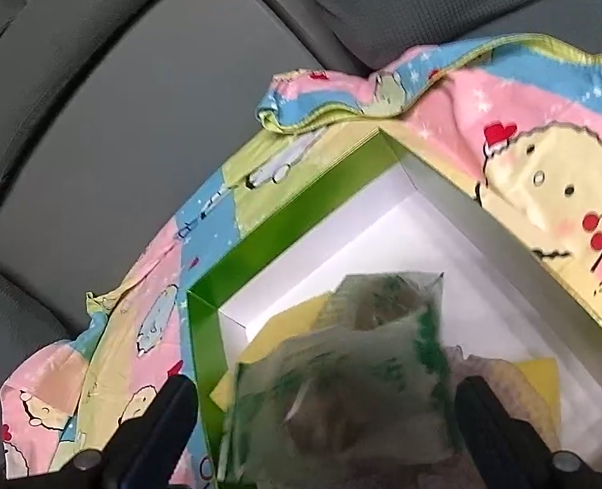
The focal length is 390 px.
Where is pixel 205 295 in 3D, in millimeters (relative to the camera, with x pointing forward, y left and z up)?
(317, 79, -41)

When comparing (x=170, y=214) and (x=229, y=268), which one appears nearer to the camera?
(x=229, y=268)

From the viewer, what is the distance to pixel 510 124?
29.8 centimetres

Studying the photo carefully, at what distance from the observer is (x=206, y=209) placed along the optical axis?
596 mm

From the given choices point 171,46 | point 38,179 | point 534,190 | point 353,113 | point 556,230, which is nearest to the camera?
point 556,230

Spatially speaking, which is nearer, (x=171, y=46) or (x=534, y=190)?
(x=534, y=190)

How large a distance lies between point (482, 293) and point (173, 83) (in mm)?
566

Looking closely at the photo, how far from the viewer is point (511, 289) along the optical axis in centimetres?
21.7

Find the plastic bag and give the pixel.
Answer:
[358, 371]

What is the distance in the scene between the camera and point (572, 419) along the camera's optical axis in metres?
0.152

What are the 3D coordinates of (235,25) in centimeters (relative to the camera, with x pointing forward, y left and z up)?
(55.9, 11.0, 35.5)

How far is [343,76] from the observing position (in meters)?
0.568

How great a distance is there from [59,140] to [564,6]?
2.680 feet

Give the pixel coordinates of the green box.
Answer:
[208,333]

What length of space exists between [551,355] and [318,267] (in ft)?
0.659

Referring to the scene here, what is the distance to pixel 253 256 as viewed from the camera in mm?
310

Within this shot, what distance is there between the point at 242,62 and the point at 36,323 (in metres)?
0.614

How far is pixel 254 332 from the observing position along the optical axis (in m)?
0.336

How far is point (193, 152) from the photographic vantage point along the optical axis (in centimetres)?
63.8
